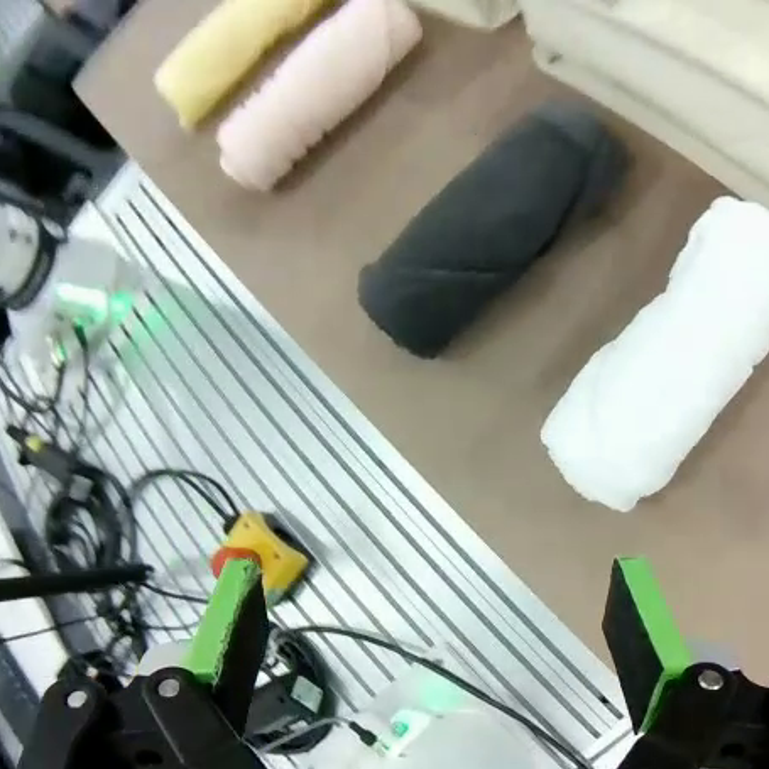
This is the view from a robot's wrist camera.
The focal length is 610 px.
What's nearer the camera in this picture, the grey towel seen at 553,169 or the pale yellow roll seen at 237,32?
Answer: The grey towel.
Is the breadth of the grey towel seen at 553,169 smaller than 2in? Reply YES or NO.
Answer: NO.
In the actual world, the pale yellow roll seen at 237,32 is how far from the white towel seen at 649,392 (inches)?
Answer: 20.6in.
